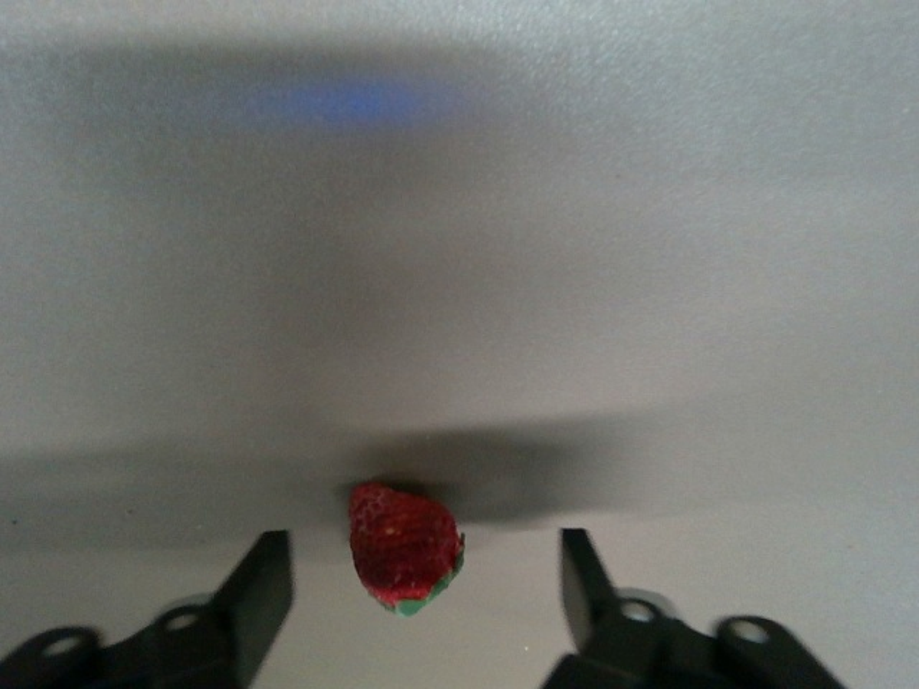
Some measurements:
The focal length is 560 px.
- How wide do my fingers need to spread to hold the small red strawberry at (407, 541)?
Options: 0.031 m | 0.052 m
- 0.031 m
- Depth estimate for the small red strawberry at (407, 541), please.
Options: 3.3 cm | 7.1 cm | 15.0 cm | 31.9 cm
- 15.0 cm
